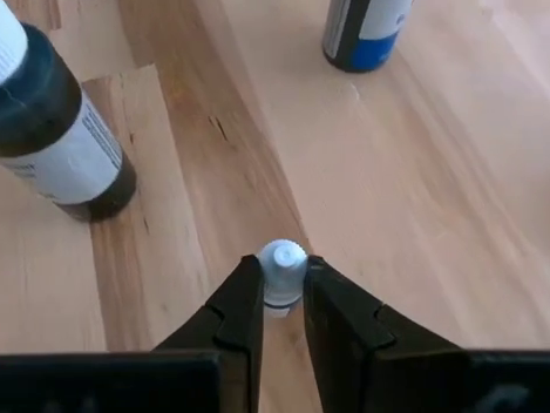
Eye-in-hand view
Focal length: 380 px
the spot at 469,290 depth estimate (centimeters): 15.4
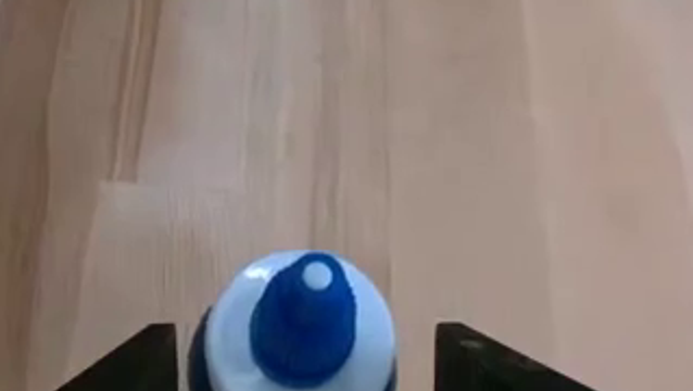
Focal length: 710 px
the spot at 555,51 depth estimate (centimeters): 24.8
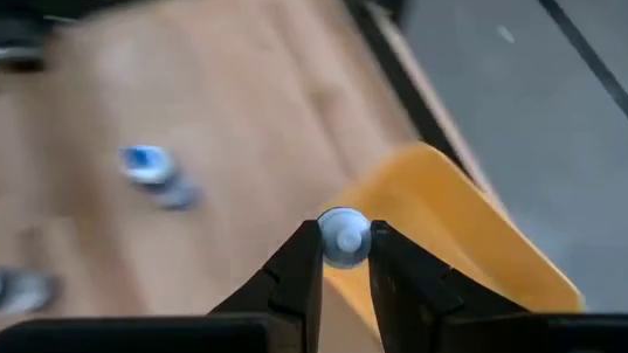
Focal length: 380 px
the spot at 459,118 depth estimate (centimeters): 137.9
